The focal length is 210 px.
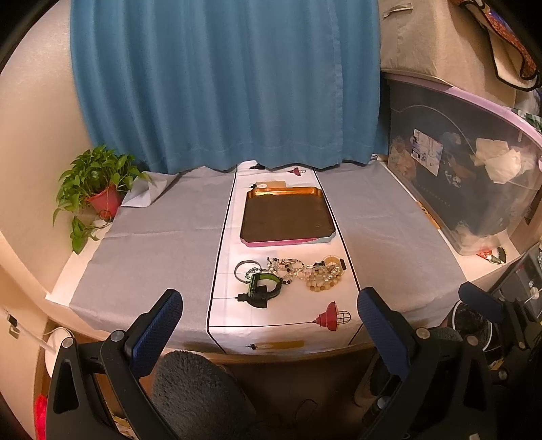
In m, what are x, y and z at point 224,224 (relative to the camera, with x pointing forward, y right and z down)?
(0.618, -0.137, -0.017)

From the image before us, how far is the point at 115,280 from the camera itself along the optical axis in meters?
0.475

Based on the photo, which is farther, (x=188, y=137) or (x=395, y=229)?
(x=188, y=137)

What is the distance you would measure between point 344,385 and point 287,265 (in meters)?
0.638

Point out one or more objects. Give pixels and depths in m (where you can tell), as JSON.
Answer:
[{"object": "large clear storage bin", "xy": [474, 176]}, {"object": "grey bangle", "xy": [245, 269]}, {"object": "empty dark tray", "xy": [286, 217], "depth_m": 0.620}, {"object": "potted plant", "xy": [98, 191], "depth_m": 0.606}, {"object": "fuzzy grey sleeve", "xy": [200, 396]}, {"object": "pale bead bracelet", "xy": [324, 276]}]

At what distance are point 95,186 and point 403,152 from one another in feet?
3.980

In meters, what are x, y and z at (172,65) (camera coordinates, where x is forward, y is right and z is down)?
(0.535, -0.363, -0.617)

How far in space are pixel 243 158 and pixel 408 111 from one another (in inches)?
27.79

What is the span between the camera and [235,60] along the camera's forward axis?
56.7cm

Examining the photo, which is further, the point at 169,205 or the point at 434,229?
the point at 169,205

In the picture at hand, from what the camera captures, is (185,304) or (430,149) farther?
(430,149)

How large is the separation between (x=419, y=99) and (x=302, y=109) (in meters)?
0.426

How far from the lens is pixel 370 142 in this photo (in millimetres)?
725

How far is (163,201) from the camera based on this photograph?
74.9 cm

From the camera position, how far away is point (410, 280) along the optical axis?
1.343ft

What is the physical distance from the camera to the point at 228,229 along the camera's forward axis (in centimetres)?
59.9

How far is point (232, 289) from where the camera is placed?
1.471ft

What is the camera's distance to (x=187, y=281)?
1.542ft
